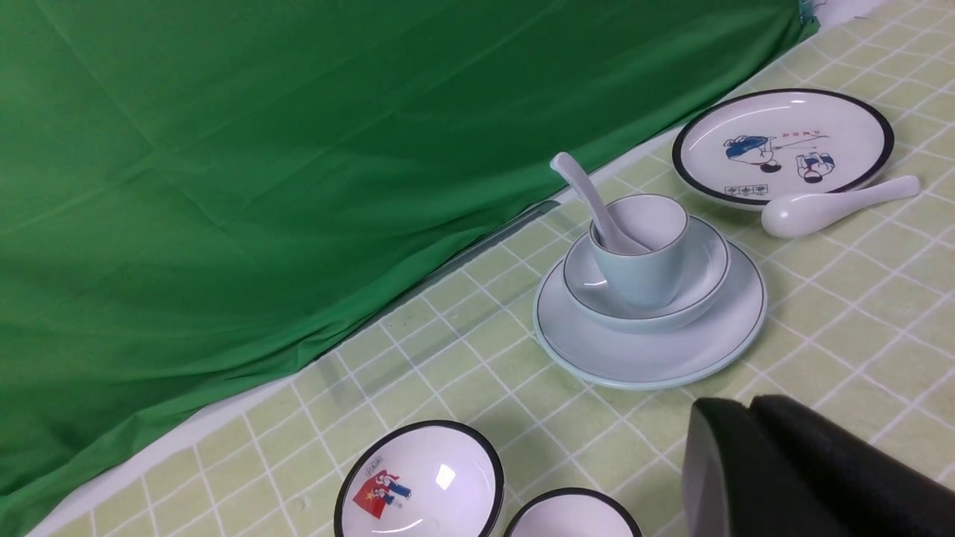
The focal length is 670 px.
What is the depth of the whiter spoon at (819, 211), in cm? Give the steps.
Real span ≈ 13.3 cm
Edge pixels: (762, 222), (918, 193)
Apparent span = sqrt((918 - 762)^2 + (222 - 193)^2) = 159 px
Distance = focal length * real span / apparent span = 670 * 13.3 / 159 = 56.0 cm
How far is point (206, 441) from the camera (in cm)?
58.9
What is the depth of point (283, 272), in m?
0.61
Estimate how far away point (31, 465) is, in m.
0.58
